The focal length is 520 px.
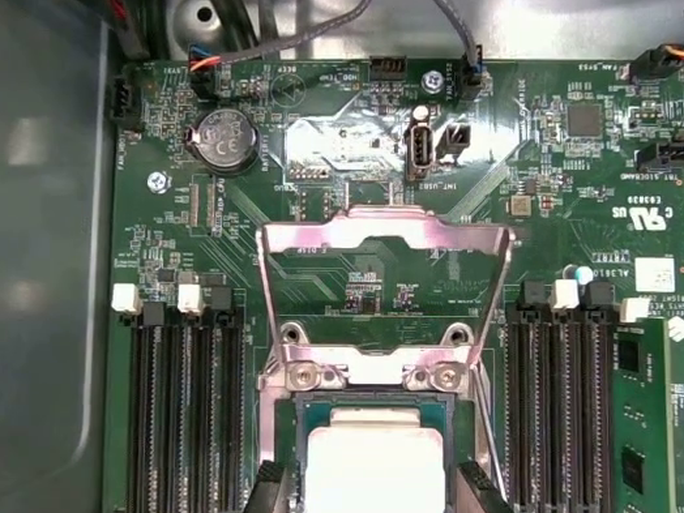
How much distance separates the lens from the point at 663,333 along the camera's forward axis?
140 mm

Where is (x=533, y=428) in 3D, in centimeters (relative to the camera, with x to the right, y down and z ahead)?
(6.2, 5.6, 16.6)

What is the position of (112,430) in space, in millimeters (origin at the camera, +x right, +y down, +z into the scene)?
(-76, 58, 169)

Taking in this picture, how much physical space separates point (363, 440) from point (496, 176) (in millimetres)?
98

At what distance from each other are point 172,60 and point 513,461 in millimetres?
190

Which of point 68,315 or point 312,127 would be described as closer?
point 68,315

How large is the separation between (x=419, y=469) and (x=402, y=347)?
38mm

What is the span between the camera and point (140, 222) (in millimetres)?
178

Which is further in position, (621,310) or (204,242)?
(204,242)

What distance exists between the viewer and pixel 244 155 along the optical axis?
174 millimetres

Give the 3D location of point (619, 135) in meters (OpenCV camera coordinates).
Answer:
(0.096, -0.042, 0.177)

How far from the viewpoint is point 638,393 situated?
0.150m

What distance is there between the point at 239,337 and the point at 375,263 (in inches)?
2.04

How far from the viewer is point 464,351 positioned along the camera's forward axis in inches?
6.66

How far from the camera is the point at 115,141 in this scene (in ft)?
0.594

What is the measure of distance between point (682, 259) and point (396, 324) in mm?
99

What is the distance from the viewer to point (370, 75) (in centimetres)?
18.0

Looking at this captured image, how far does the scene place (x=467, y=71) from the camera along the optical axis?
6.58 inches

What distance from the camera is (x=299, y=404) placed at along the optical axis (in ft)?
0.545

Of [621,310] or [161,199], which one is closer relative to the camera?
[621,310]

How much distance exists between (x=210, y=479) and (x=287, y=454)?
2.7 cm
